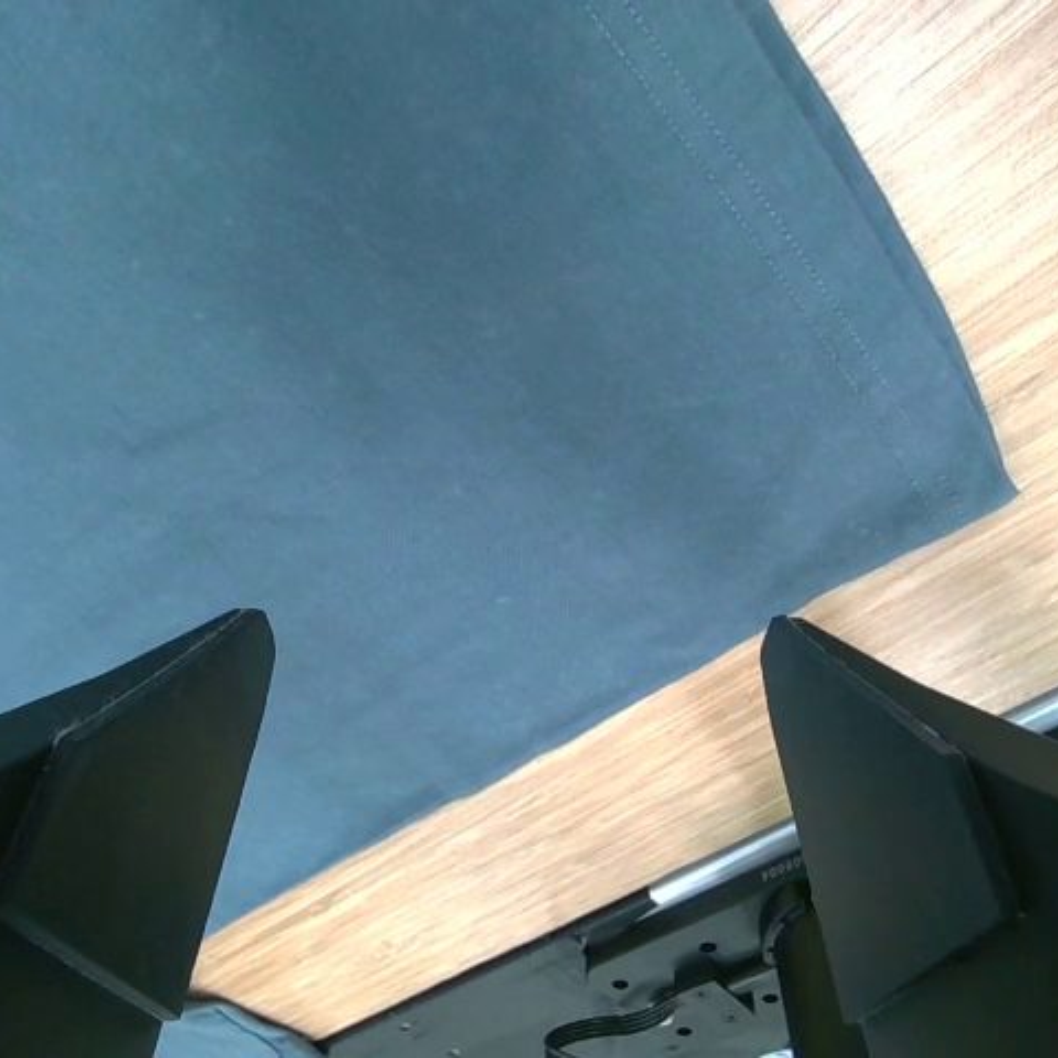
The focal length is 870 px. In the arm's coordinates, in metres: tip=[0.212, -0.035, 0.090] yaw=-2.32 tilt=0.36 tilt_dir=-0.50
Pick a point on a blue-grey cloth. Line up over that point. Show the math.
Blue-grey cloth: at (501, 342)
Going straight down, the gripper lands at: (544, 445)
Error right in the image ≈ -0.011 m
Error up in the image ≈ 0.027 m
Image right, in the arm's axes = (cos(yaw), sin(yaw)) = (cos(-2.32), sin(-2.32)) = (-0.681, -0.732)
Image up, in the arm's axes = (-sin(yaw), cos(yaw)) = (0.732, -0.681)
Move = error right × image right + error up × image up = -0.011 × (-0.681, -0.732) + 0.027 × (0.732, -0.681) = (0.027, -0.010) m
Target = tip + move = (0.212, -0.035) + (0.027, -0.010) = (0.239, -0.045) m
Length of the move = √(0.027² + (-0.010)²) = 0.029 m
Lined up before moving (within 0.02 m)? 0.029 ≥ 0.02, so no
